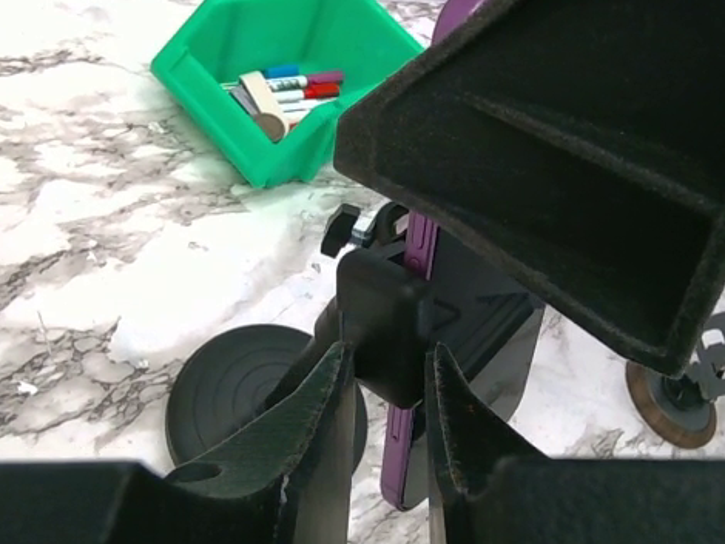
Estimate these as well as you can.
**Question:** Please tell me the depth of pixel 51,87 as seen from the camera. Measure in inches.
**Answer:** 16.9 inches

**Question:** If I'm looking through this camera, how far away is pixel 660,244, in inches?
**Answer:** 3.3 inches

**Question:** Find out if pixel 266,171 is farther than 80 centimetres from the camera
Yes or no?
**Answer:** no

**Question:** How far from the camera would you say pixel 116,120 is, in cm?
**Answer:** 43.3 centimetres

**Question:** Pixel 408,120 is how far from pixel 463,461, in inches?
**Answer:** 2.5 inches

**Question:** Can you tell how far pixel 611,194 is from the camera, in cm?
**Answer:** 8.7 centimetres

